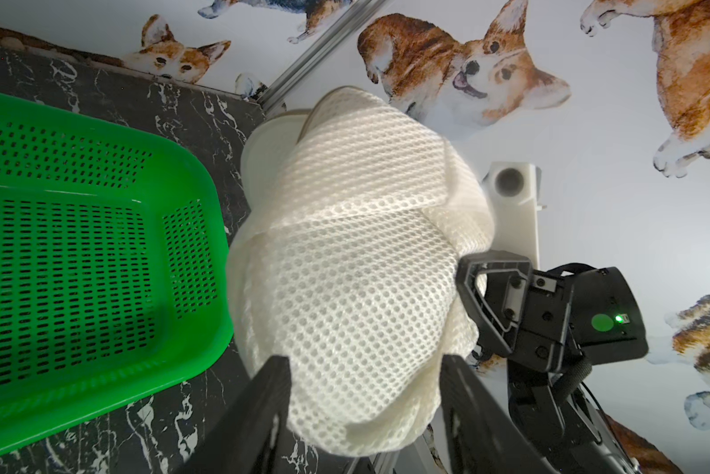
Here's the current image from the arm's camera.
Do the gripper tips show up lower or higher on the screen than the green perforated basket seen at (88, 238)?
Lower

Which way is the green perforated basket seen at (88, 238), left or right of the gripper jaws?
Left

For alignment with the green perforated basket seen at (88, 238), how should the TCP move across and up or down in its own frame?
33.0 cm to the left, then 10.7 cm down

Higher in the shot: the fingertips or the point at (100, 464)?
The fingertips

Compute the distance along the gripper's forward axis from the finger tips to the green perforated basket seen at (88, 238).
About 23.4 cm

